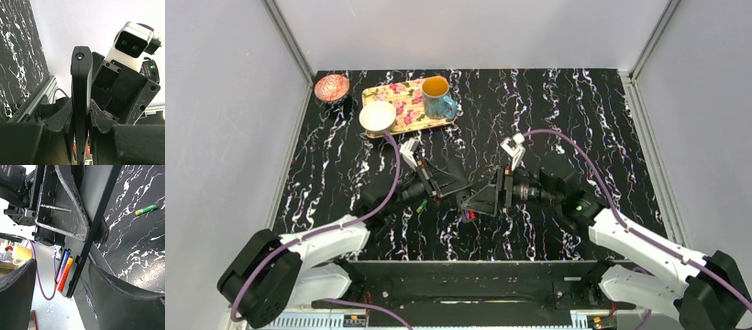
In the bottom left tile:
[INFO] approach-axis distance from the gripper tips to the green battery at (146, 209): 18.0 cm
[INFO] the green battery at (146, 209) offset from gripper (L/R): 19.0 cm to the right
